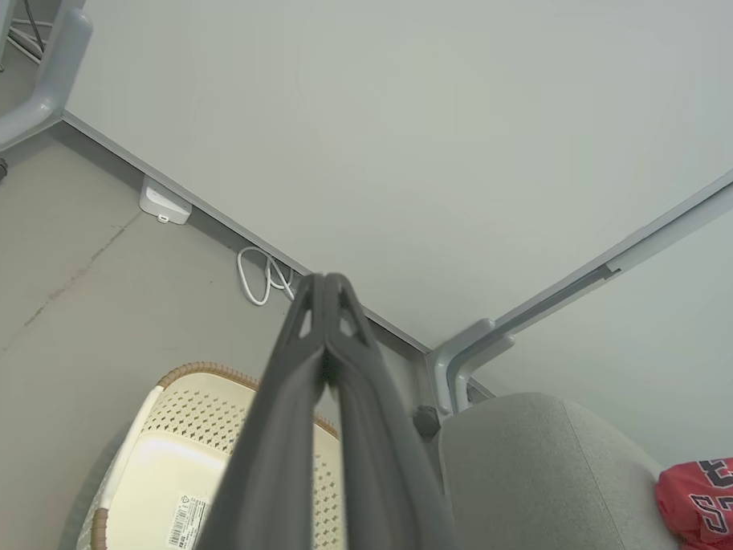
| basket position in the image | column 167, row 446 |
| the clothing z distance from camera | 47.9 cm |
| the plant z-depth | Not found |
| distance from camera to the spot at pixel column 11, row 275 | 48.3 cm |
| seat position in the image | column 536, row 472 |
